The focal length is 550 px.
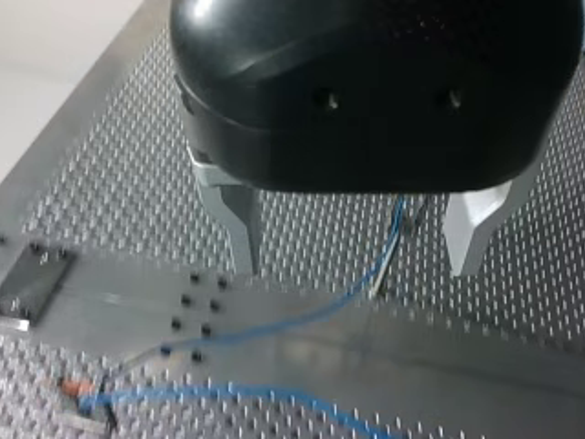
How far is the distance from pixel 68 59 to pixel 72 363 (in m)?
1.580

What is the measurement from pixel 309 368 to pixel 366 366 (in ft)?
0.186

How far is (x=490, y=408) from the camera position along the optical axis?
524 millimetres

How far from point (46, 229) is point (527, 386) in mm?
535

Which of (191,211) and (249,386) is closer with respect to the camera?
(249,386)

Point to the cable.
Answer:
(286, 324)

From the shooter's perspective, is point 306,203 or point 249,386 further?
point 306,203

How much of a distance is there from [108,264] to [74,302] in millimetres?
55

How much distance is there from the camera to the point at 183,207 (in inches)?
26.18

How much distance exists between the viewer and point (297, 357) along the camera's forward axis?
21.40 inches

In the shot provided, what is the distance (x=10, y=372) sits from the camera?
51.1 cm

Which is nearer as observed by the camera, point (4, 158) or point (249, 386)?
point (249, 386)

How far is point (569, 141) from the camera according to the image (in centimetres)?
82.1

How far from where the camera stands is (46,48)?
184.6 centimetres

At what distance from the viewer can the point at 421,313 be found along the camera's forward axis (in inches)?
23.29

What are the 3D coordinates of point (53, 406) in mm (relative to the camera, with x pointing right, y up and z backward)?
(-209, -165, -494)

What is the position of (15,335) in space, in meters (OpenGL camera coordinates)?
(-0.262, -0.110, -0.535)

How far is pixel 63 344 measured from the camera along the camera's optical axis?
0.534 meters
